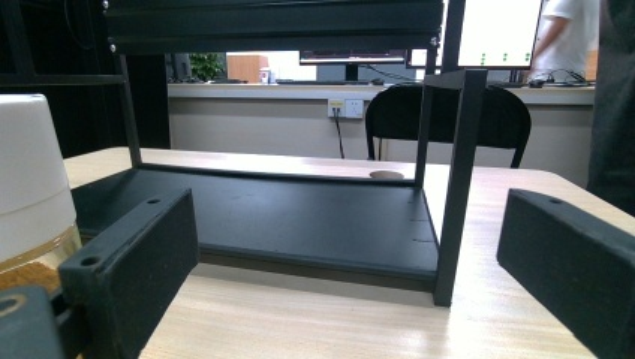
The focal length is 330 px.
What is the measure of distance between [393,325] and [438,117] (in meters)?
0.834

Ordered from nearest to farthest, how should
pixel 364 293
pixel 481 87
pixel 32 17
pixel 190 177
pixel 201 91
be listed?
1. pixel 481 87
2. pixel 364 293
3. pixel 190 177
4. pixel 32 17
5. pixel 201 91

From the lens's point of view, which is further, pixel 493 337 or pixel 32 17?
pixel 32 17

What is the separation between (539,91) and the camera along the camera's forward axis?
1377mm

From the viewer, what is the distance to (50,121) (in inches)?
4.15

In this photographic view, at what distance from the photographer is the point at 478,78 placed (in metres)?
0.151

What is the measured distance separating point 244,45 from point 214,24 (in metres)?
0.040

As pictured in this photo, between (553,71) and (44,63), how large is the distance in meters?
2.317

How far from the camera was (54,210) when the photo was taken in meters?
0.105

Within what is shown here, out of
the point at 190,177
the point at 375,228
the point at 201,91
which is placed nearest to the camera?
the point at 375,228

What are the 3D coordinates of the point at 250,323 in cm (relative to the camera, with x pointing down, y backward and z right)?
(8.2, -18.5, -3.8)

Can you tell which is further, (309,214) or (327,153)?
(327,153)

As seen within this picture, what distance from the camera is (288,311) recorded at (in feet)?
0.639

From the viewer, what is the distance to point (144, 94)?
138.3 cm

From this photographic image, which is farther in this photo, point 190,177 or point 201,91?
point 201,91

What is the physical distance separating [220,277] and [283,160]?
36.4cm

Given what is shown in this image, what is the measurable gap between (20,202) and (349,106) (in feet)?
5.066

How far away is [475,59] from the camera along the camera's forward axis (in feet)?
5.433

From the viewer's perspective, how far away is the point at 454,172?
6.69 inches

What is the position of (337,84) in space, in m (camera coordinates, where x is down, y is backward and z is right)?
(-0.504, -1.735, 0.107)

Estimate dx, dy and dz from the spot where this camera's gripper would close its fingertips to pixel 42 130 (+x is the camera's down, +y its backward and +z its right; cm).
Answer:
(-2.2, 1.2, -9.4)

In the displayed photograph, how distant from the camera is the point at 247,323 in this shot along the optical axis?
0.185 m

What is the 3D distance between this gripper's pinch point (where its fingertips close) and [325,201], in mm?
225

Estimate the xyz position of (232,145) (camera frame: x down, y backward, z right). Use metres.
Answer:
(-0.179, -1.747, -0.453)

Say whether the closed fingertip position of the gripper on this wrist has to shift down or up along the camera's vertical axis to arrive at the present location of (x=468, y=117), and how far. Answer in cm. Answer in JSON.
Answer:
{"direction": "up", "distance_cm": 3.7}

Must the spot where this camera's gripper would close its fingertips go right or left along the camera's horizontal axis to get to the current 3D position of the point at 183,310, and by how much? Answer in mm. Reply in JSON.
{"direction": "left", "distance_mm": 90}

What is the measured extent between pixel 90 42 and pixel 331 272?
1.584 m
